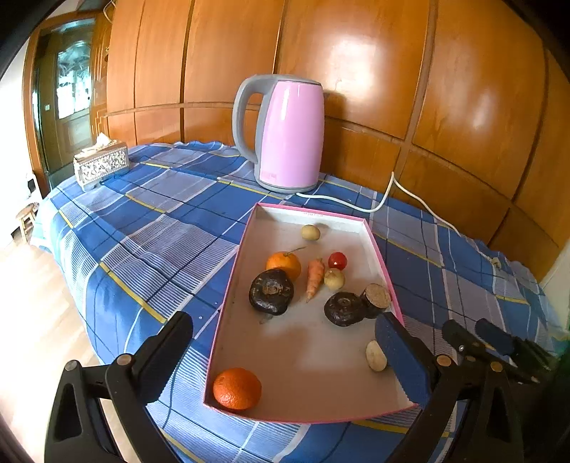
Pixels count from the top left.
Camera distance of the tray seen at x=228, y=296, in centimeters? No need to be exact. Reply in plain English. The camera sees the tray seen at x=228, y=296 at a depth of 21 centimeters.
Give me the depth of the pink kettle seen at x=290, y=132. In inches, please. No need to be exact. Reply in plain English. The range from the camera to the pink kettle seen at x=290, y=132 is 14 inches.
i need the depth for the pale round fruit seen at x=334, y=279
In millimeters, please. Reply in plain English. The camera is separated from the pale round fruit seen at x=334, y=279 by 249 millimeters.
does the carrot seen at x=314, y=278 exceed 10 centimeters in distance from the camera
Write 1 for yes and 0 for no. 1
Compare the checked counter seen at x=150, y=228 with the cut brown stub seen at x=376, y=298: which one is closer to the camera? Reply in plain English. When the checked counter seen at x=150, y=228 and the cut brown stub seen at x=376, y=298 are compared by distance to the camera, the closer is the cut brown stub.
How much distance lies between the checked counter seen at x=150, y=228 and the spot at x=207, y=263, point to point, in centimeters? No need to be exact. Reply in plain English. A string stretched from the checked counter seen at x=150, y=228 to the spot at x=207, y=263 would measure 14 centimeters.
